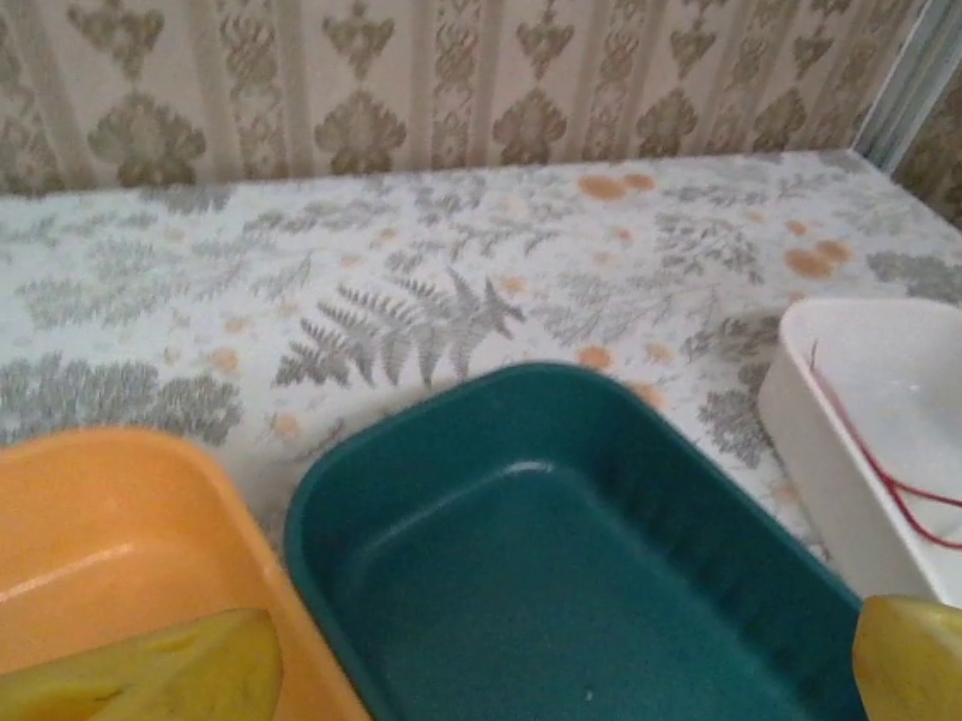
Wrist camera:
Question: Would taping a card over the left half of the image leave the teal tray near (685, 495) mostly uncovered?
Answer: yes

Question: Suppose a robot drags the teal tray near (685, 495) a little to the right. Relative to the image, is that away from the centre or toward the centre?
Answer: away from the centre

